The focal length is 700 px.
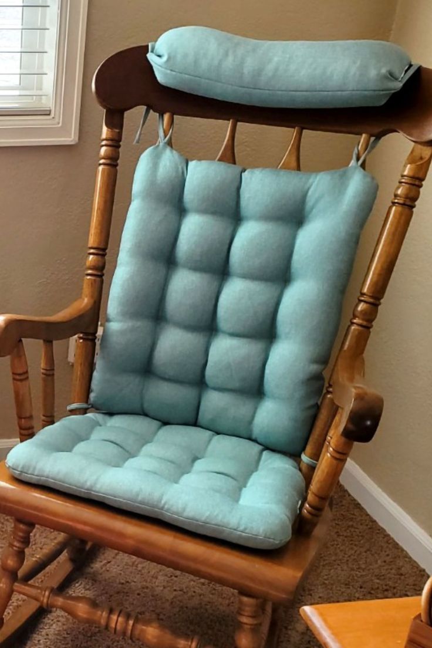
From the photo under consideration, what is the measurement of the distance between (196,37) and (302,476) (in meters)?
0.79

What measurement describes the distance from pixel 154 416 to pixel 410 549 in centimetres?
76

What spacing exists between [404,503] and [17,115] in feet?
4.16

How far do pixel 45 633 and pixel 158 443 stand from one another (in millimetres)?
437

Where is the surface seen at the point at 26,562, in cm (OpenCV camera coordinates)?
(-37, 46, 134)

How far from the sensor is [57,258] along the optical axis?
5.35ft

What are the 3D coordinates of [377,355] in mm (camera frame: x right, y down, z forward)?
(414, 82, 1780)

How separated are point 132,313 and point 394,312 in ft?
2.40

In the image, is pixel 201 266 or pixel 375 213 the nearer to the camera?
pixel 201 266

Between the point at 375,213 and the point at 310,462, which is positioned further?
the point at 375,213

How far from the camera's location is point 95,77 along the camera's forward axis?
1.27m

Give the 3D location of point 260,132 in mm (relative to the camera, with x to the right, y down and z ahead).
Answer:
(107, -457, 1657)

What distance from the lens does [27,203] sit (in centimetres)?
156

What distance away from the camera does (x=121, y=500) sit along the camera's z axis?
98cm

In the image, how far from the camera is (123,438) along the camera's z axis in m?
1.18

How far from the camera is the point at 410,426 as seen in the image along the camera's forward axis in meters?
1.66

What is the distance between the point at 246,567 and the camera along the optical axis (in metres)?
0.93

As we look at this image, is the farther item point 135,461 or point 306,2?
point 306,2

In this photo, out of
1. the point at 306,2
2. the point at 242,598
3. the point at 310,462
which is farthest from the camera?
the point at 306,2

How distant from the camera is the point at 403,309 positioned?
66.4 inches

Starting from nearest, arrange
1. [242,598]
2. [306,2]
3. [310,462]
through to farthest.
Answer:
[242,598], [310,462], [306,2]

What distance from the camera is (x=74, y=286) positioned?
1.67m

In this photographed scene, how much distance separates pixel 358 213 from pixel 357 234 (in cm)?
4
